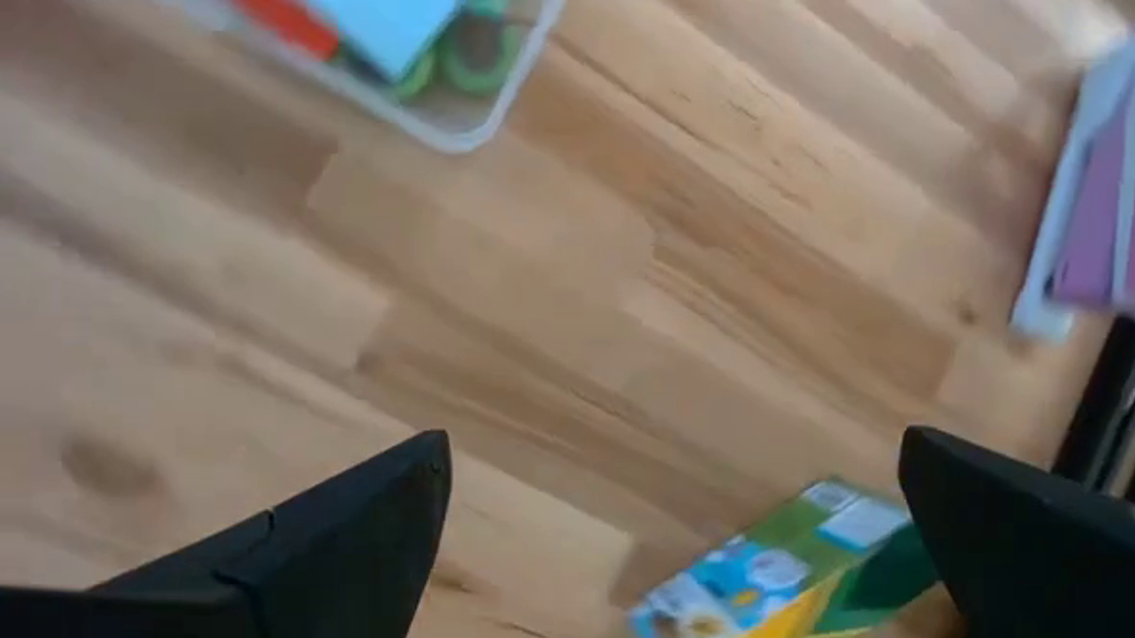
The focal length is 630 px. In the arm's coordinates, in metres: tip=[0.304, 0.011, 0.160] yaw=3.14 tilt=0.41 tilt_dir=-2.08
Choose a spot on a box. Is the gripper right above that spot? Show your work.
Box: pixel (788, 575)
Spot straight below the gripper: (567, 387)
Gap right in the picture ≈ 0.080 m
Gap up in the picture ≈ -0.072 m
Picture right, in the arm's axes = (cos(yaw), sin(yaw)) = (cos(3.14), sin(3.14)) = (-1.000, 0.002)
Picture up, in the arm's axes = (-sin(yaw), cos(yaw)) = (-0.002, -1.000)
Move = gap right × picture right + gap up × picture up = 0.080 × (-1.000, 0.002) + (-0.072) × (-0.002, -1.000) = (-0.080, 0.072) m
New position = tip + move = (0.304, 0.011) + (-0.080, 0.072) = (0.224, 0.083) m
Distance to move = √((-0.080)² + 0.072²) = 0.108 m
Lined up (within 0.02 m)? 0.108 ≥ 0.02, so no
